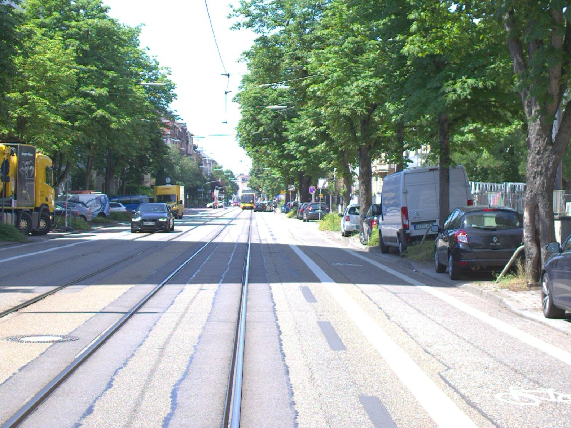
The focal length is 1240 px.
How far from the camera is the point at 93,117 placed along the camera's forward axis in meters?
70.7

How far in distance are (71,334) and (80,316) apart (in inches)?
77.9

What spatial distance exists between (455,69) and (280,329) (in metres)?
16.6

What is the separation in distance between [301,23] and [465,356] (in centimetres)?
3807

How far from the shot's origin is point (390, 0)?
1193 inches

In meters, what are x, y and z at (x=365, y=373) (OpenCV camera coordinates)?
(0.71, 1.39, 10.87)

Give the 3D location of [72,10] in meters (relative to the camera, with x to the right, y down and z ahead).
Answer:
(-12.83, -12.17, 74.14)

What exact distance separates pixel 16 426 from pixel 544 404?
3943 millimetres

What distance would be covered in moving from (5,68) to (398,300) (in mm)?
28624

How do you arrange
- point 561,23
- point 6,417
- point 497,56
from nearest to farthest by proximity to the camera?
point 6,417 < point 561,23 < point 497,56

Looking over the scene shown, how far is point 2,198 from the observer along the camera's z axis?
48607 millimetres

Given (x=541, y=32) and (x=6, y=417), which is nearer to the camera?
(x=6, y=417)

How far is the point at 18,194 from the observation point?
50431 millimetres

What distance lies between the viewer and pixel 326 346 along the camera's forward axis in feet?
41.9

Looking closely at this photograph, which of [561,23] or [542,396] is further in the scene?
[561,23]

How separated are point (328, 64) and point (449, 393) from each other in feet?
131

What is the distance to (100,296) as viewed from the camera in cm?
1871

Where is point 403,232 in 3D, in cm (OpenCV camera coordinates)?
(345, 55, 3621)

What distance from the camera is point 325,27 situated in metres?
48.2

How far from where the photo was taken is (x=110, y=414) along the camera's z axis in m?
8.74

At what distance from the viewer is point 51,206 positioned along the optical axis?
2102 inches

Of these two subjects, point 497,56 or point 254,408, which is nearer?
point 254,408

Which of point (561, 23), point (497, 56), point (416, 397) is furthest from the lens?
point (497, 56)
